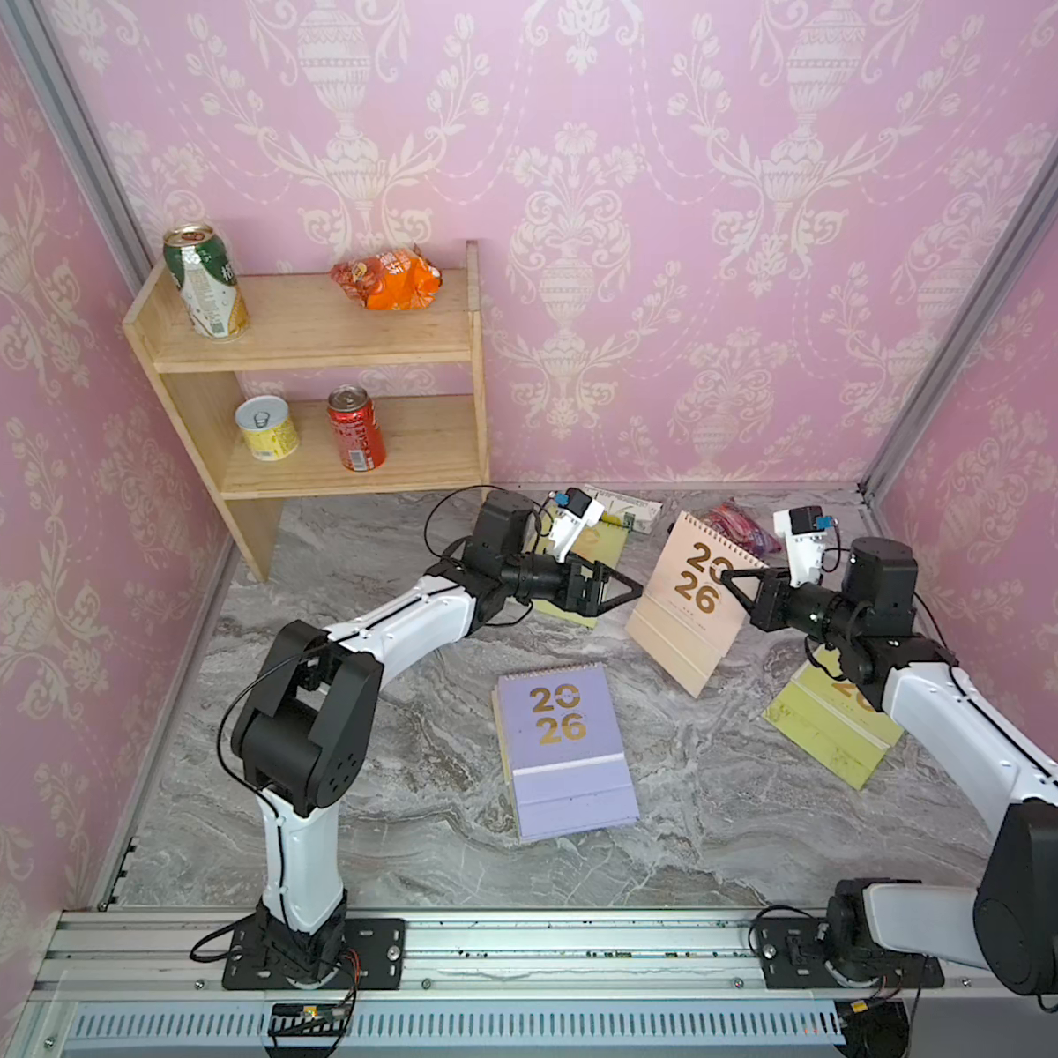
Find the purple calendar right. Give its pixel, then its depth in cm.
(568, 771), 85.5 cm
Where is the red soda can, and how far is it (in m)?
(358, 426), 0.883 m
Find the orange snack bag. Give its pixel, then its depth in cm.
(406, 279), 77.9 cm
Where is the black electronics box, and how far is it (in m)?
(285, 1019), 0.746 m
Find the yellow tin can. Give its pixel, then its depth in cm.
(266, 423), 93.9 cm
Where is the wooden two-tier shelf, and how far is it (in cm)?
(294, 324), 82.1 cm
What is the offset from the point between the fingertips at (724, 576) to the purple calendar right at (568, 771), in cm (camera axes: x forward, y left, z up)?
0.8, 20.1, -25.5
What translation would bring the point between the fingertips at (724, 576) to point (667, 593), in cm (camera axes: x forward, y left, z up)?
6.3, 5.9, -2.7
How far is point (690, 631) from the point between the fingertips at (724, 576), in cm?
9.3
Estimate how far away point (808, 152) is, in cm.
81.5
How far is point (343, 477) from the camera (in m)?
0.948
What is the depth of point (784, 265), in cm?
92.7
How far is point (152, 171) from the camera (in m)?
0.839
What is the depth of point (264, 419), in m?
0.942
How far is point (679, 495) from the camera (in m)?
1.221
